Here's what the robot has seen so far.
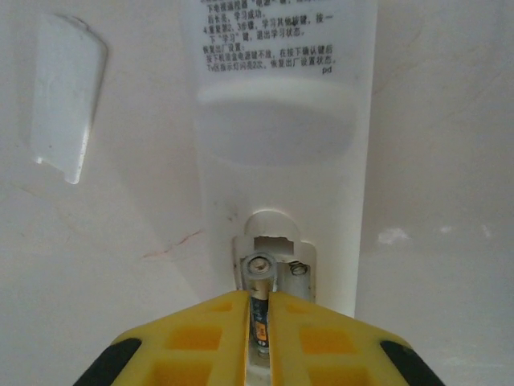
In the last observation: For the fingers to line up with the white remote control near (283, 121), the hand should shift 0.5 cm to the right.
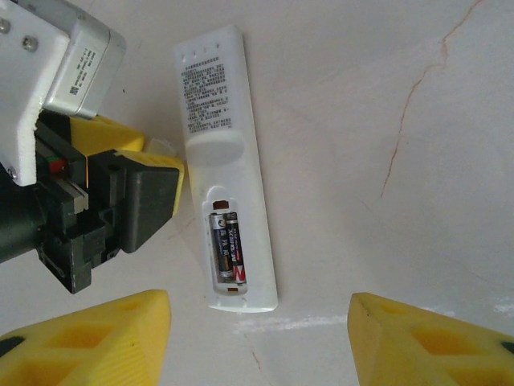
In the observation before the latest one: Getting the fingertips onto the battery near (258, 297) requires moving 0.0 cm to the left, 0.3 cm up and 0.0 cm forward.
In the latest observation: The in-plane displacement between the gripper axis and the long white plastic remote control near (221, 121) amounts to 2.3 cm to the left and 2.5 cm up.
